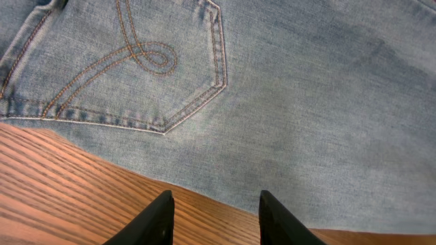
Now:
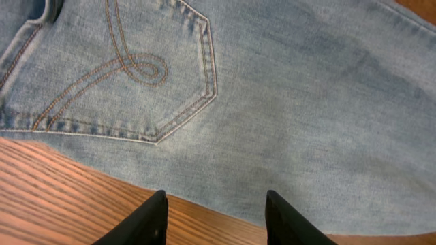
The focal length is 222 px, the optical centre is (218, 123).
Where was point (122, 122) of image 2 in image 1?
[131, 112]
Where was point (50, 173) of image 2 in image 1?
[58, 162]
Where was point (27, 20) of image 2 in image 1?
[36, 5]
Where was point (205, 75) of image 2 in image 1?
[215, 65]
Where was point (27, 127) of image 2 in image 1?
[36, 115]
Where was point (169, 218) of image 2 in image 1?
[177, 210]
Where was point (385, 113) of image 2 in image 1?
[400, 106]
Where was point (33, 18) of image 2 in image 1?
[42, 3]
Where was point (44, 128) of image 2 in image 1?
[53, 116]
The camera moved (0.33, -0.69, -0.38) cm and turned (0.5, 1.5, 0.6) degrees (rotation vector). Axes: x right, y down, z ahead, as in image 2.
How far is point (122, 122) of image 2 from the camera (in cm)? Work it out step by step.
In image 1: (131, 112)
Lens distortion: small
With the camera's turn undone = (131, 112) rotated by (-0.5, -1.5, -0.6) degrees = (124, 115)
Parallax in y = 115 − 122 = -7 px, too small to triangulate
Estimated depth ≈ 19.5 cm
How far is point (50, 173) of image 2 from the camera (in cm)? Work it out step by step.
In image 1: (58, 162)
Lens distortion: small
With the camera's turn undone = (58, 162) rotated by (-0.5, -1.5, -0.6) degrees = (49, 167)
Parallax in y = 167 − 173 = -6 px, too small to triangulate
Estimated depth ≈ 19.6 cm
